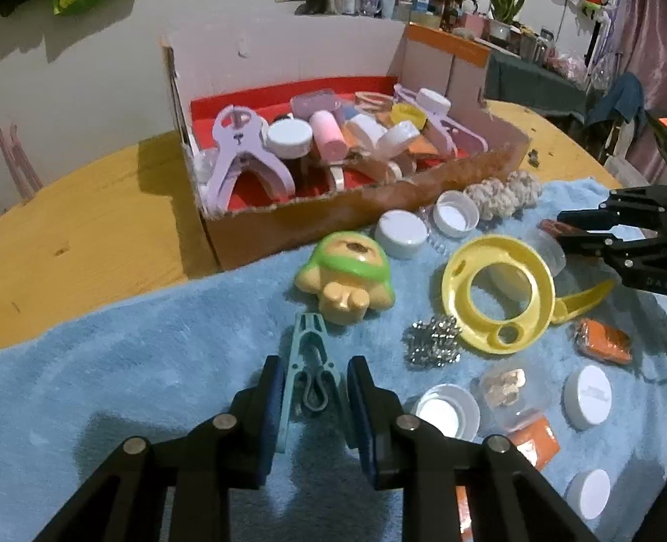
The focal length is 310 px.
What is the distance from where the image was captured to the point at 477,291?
173mm

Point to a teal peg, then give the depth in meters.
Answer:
[311,370], 0.127 meters

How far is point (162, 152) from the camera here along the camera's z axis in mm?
256

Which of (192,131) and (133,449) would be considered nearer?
(133,449)

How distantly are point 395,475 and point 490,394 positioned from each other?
90 millimetres

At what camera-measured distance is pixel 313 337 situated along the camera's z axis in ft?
0.423

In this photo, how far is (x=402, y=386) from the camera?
0.445ft

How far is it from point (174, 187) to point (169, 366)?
0.515ft

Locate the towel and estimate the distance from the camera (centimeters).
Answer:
(116,365), 12.6 centimeters

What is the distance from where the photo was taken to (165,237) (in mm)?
188

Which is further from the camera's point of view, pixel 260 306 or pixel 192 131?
pixel 192 131

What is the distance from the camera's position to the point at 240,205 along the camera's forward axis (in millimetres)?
196

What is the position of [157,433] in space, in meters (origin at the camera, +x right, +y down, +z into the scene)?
(-0.082, 0.076, 0.110)

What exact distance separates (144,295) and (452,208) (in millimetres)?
209

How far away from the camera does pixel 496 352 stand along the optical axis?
5.60 inches

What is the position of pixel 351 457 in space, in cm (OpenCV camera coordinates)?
(0.9, 8.1, 11.5)

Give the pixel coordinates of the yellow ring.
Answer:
[498, 295]

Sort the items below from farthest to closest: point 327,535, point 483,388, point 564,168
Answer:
point 564,168 > point 483,388 > point 327,535

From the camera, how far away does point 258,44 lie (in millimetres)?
238

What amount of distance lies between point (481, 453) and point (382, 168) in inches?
7.29
